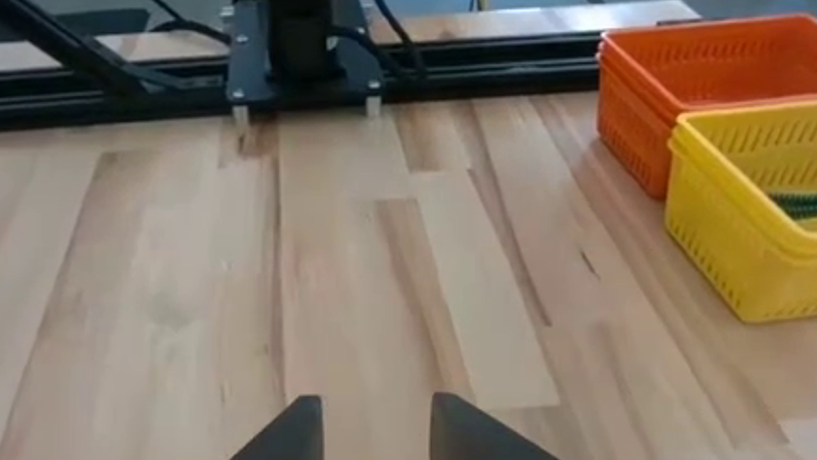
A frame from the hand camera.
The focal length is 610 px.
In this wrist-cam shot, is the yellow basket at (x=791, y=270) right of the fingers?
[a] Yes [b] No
[a] Yes
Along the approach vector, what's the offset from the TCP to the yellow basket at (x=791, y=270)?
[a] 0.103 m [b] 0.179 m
[b] 0.179 m
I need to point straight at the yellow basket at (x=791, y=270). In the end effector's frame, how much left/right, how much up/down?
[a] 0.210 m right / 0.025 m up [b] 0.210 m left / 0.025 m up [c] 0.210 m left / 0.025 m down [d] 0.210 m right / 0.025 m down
[d] 0.210 m right / 0.025 m down
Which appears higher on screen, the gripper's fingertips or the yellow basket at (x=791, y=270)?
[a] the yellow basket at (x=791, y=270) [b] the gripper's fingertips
[a] the yellow basket at (x=791, y=270)
